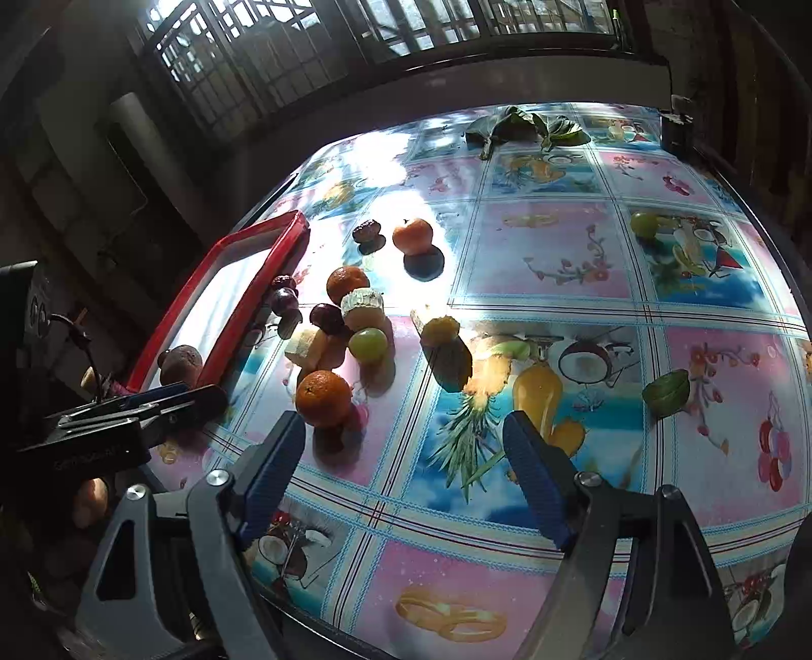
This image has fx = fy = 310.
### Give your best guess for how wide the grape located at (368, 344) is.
2.6 cm

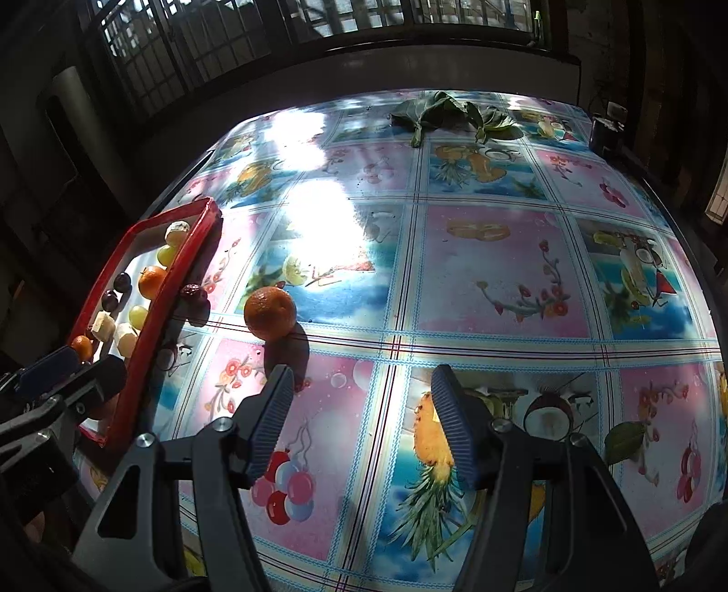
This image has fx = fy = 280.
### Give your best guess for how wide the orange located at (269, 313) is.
3.4 cm

